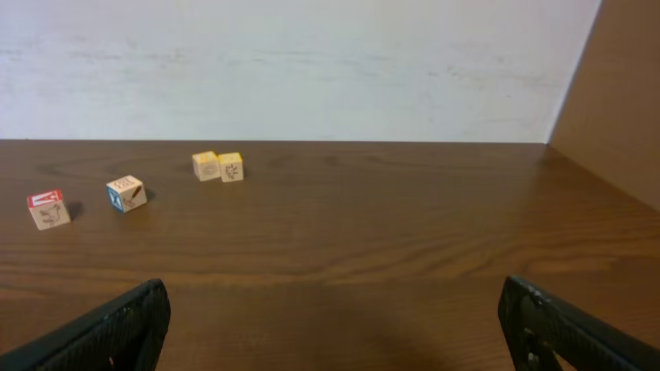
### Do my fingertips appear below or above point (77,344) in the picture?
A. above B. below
A.

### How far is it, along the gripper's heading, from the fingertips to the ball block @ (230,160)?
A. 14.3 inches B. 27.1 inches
A.

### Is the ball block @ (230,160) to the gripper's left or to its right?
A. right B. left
B.

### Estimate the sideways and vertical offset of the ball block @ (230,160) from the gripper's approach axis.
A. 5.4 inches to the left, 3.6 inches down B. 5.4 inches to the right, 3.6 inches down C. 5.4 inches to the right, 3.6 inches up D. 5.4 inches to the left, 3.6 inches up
A.

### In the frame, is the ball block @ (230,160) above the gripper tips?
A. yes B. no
A.

